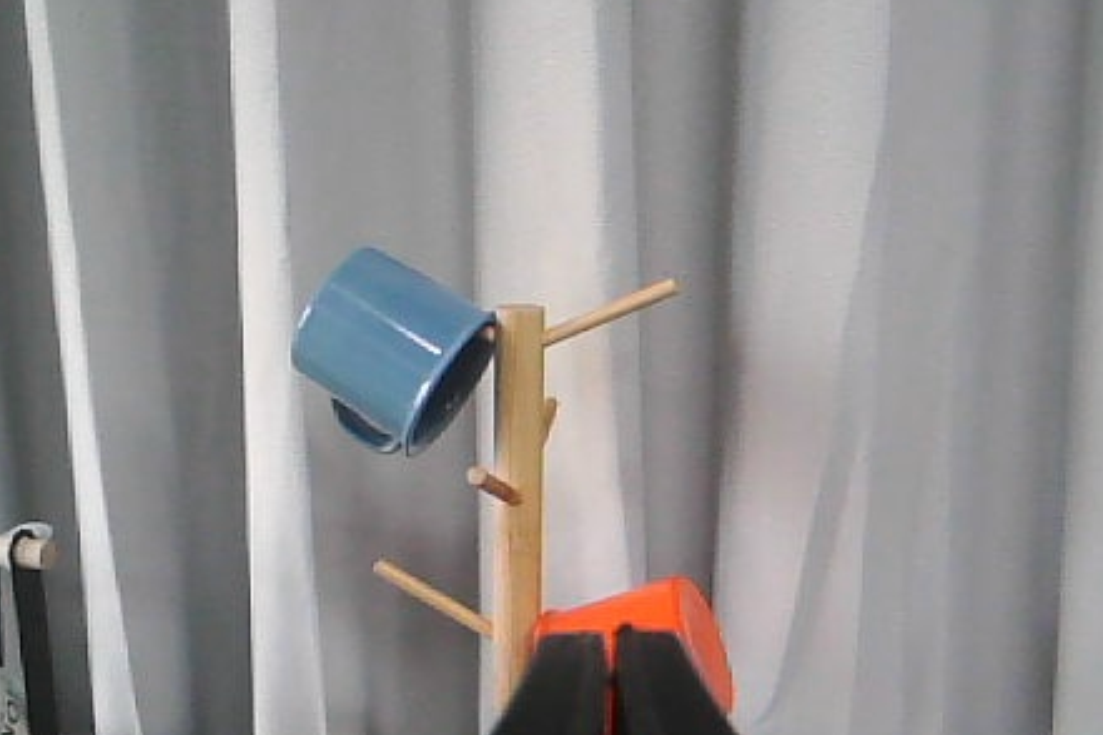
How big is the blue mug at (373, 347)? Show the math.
Physical size ≈ 8.1 cm
Endpoints: (307, 311), (465, 399)
Apparent size = √((465 - 307)² + (399 - 311)²) = 181 px
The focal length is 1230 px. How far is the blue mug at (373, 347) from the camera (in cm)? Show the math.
Depth = focal length × physical size / apparent size = 1230 × 8.1 / 181 = 55.0 cm
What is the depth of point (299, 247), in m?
0.668
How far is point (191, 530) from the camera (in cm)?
75.5
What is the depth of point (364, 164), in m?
0.681
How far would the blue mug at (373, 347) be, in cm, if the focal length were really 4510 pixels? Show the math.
Depth = focal length × physical size / apparent size = 4510 × 8.1 / 181 = 201.8 cm
